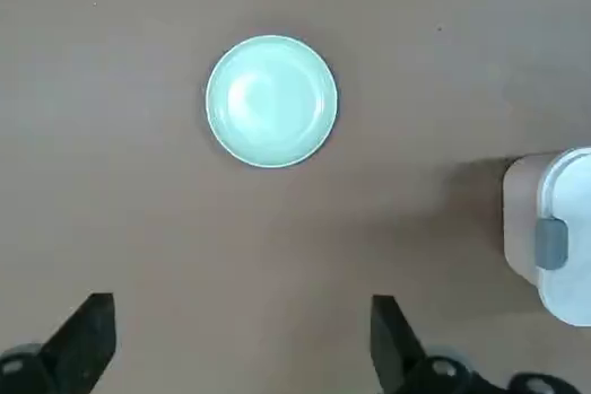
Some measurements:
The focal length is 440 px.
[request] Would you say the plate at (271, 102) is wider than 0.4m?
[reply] no
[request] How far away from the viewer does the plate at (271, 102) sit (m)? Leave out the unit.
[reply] 0.677
